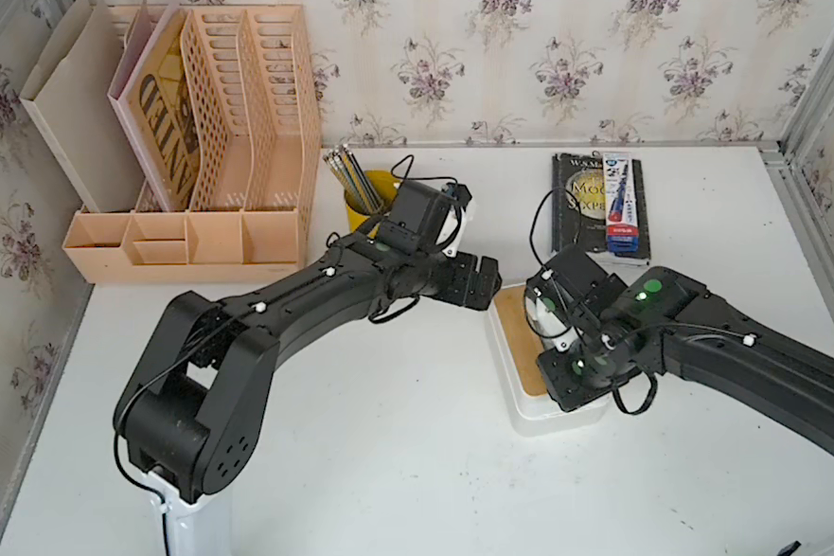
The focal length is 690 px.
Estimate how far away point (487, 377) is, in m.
0.953
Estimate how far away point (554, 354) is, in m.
0.743
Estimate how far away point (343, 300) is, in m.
0.630
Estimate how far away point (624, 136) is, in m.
1.262
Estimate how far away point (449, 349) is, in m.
0.969
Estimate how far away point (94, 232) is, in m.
1.033
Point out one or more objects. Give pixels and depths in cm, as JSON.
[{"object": "white blue pencil box", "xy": [621, 177], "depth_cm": 114.3}, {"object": "brown lettered magazine", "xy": [160, 87], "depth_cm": 95.4}, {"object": "pencils in yellow bucket", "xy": [350, 176], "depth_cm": 98.8}, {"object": "black paperback book", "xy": [579, 210], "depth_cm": 112.2}, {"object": "beige cardboard folder", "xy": [66, 88], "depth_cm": 87.3}, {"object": "beige plastic desk organizer", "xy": [225, 98], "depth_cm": 117.0}]
